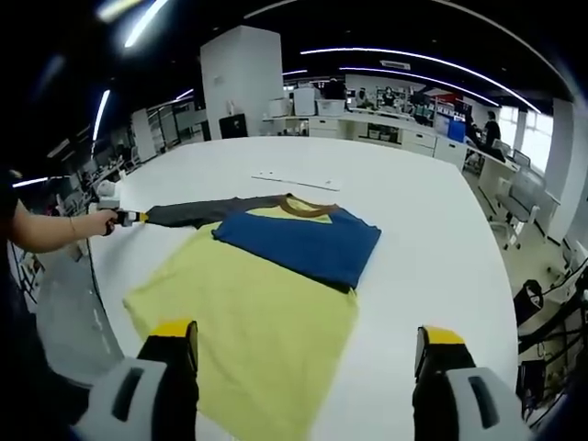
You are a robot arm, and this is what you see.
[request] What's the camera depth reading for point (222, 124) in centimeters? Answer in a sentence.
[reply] Its depth is about 220.5 centimeters.
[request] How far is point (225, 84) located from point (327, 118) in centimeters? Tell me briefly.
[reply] Just about 157.7 centimeters.
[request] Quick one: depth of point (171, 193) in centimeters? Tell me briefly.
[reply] Maybe 58.5 centimeters.
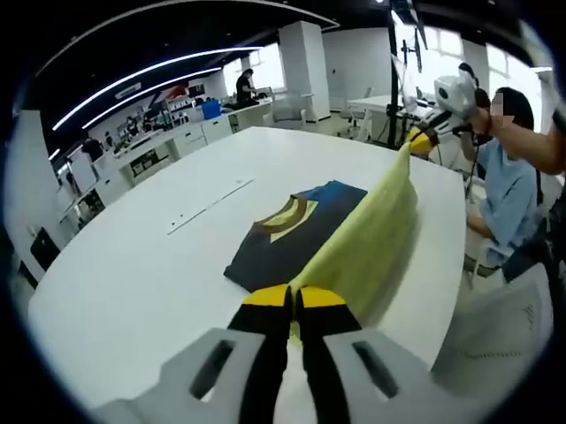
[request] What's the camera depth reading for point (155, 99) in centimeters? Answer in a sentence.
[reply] Its depth is about 411.9 centimeters.
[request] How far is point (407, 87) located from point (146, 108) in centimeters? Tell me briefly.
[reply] Just about 665.4 centimeters.
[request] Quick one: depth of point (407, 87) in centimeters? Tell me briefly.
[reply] Maybe 52.9 centimeters.
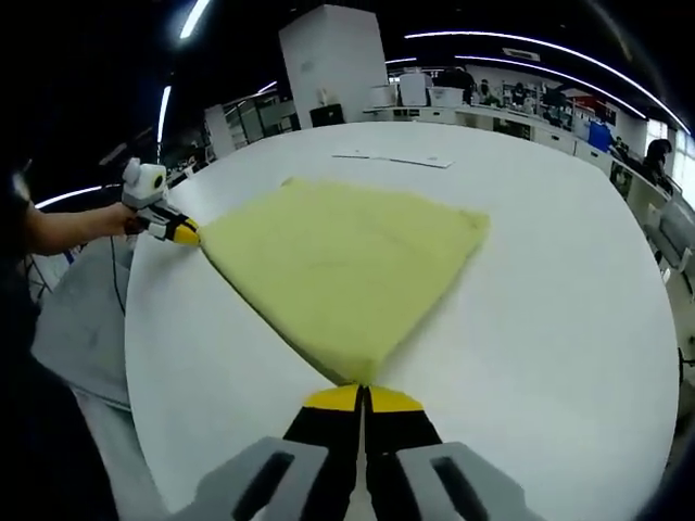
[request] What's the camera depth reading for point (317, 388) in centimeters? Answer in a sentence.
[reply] Its depth is about 13.1 centimeters.
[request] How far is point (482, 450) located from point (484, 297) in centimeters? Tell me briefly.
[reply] Just about 11.2 centimeters.
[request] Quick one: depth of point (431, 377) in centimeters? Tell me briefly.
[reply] Maybe 12.5 centimeters.
